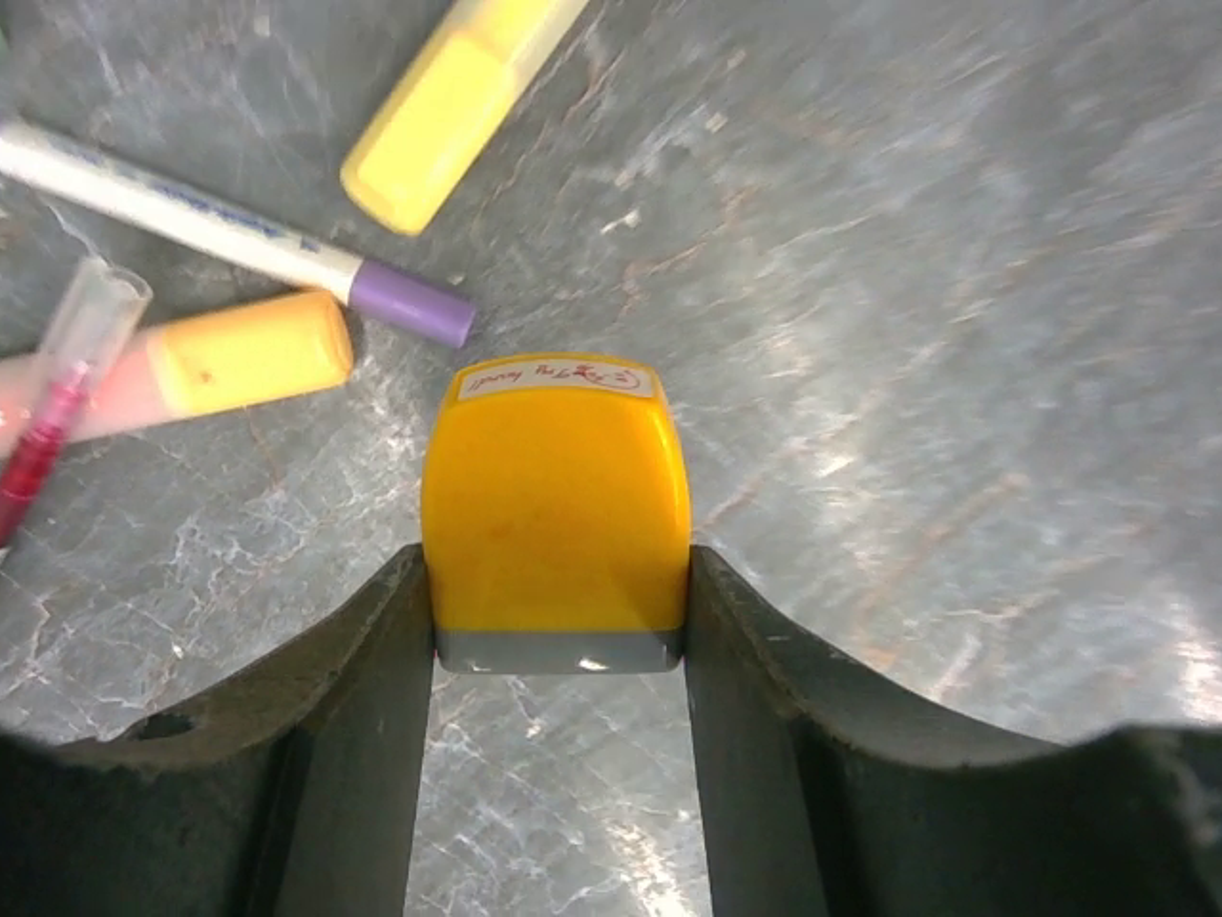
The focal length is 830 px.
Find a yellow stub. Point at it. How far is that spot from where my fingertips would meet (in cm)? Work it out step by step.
Where the fingertips would meet: at (561, 564), depth ~ 14.9 cm
Yellow stub: at (556, 482), depth ~ 12.4 cm
Forward = object depth - fingertip depth = 12.4 - 14.9 = -2.5 cm
Right of the fingertips ~ 0.0 cm
Down from the fingertips ~ -1.5 cm
Distance = sqrt(forward**2 + right**2 + down**2) = sqrt((-2.5)**2 + 0.0**2 + (-1.5)**2) = 2.9 cm
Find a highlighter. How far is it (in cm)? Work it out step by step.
Pixel: (438, 115)
Opposite edges: (414, 62), (499, 123)
Size in pixels = sqrt((499 - 414)**2 + (123 - 62)**2) = 105 px
True size ~ 2.3 cm
Distance from the camera = focal length * true size / size in pixels = 830 * 2.3 / 105 = 18.2 cm
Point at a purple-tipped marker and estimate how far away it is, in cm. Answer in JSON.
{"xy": [39, 157], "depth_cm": 18.9}
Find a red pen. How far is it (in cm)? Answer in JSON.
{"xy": [96, 316], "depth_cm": 18.0}
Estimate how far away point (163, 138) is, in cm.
19.9
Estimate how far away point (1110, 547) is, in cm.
25.0
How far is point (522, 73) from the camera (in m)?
0.189
